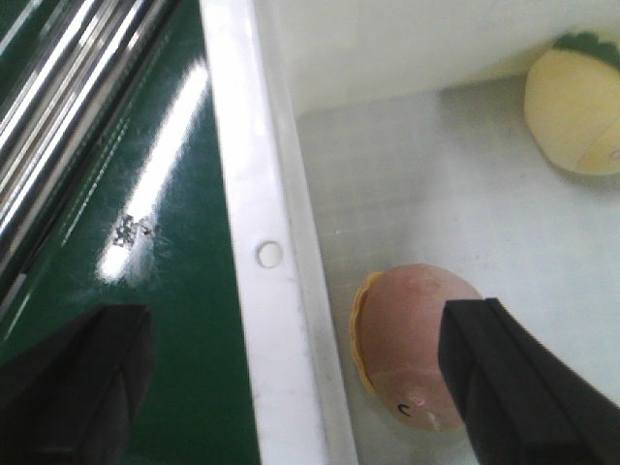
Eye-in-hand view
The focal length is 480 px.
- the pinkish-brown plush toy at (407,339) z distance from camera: 9.0 inches.
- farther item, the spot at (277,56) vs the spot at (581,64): The spot at (581,64).
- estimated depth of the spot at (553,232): 12.9 inches.
